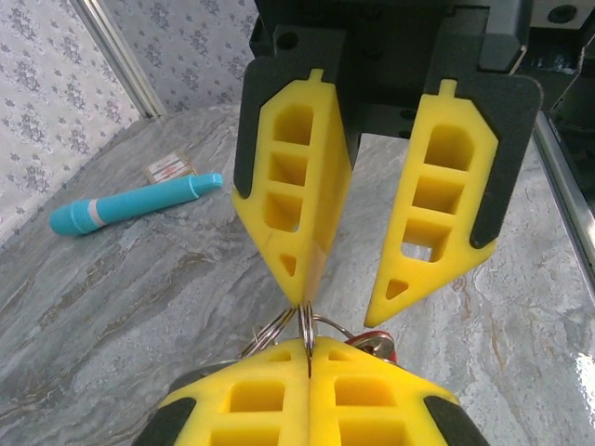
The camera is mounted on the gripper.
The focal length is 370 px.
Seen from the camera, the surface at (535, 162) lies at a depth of 35.8 cm.
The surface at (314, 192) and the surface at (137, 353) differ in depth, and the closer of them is the surface at (314, 192).
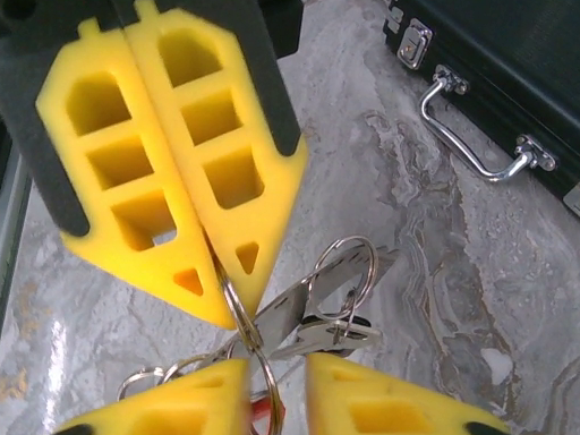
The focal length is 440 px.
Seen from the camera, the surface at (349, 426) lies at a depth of 6.5 cm.
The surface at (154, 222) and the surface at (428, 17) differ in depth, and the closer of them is the surface at (154, 222).
